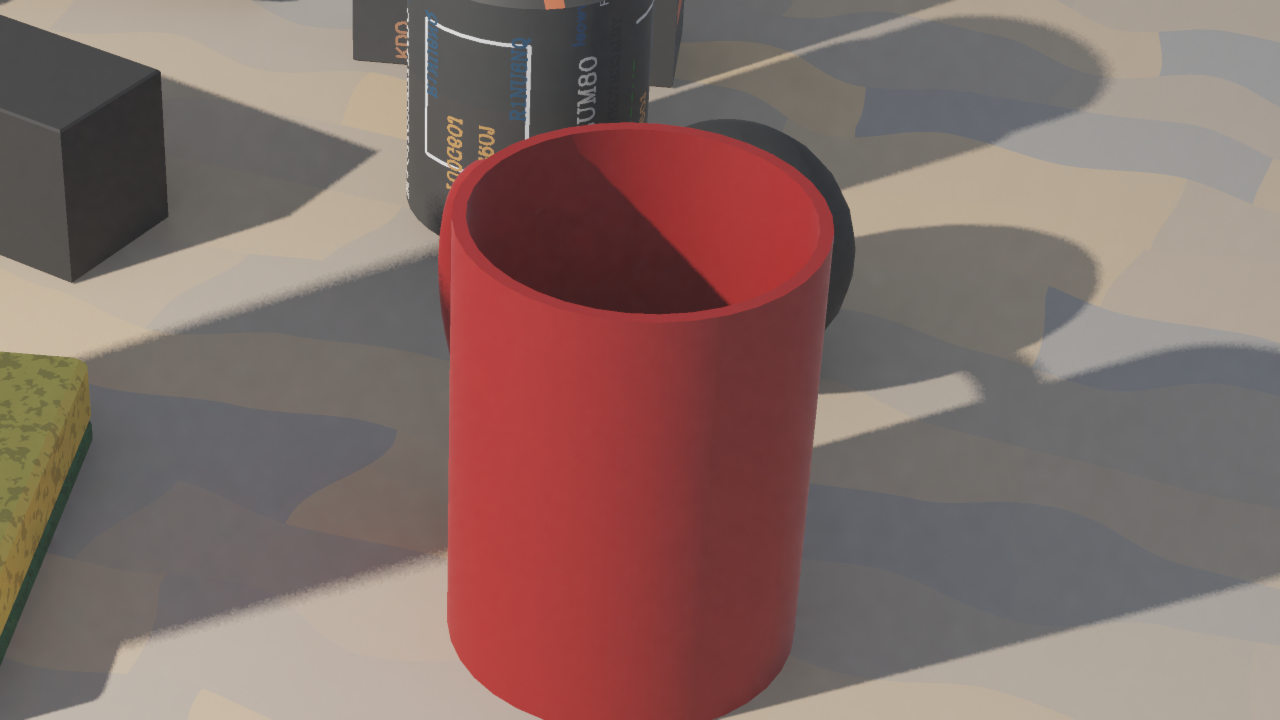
The mug @ 630,421 nearer to the lens than the spot at 32,34? Reply YES or NO.
YES.

How far away does the spot at 574,114 sit from the point where this was shot? [m]
Somewhere near 0.762 m.

Tell me the distance from the viewpoint to the spot at 547,418. [m]
I'd estimate 0.591 m.

